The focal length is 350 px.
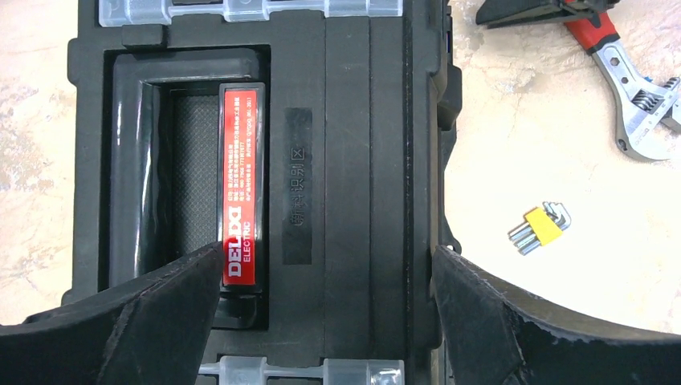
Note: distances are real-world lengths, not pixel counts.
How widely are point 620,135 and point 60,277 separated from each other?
59.5 centimetres

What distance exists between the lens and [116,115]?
149 mm

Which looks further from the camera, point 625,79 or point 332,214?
point 625,79

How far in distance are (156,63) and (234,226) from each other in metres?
0.080

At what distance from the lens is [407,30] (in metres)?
0.142

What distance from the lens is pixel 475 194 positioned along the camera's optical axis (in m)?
0.346

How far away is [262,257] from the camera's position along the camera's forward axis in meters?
0.142

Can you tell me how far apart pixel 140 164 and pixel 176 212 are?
0.026 m

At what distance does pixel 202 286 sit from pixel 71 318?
5.3cm

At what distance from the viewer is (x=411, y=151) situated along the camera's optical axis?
139 millimetres

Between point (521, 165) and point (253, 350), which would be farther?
point (521, 165)

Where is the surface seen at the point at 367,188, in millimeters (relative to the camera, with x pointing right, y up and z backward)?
(9, 3, -139)

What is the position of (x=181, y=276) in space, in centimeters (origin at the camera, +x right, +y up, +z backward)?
(-5.0, -2.5, -10.5)

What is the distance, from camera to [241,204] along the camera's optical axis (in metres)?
0.143

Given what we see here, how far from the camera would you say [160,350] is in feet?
0.306

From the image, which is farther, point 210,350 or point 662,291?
point 662,291

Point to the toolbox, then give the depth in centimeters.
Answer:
(354, 160), 14.0 centimeters

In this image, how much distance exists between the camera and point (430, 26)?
140 mm
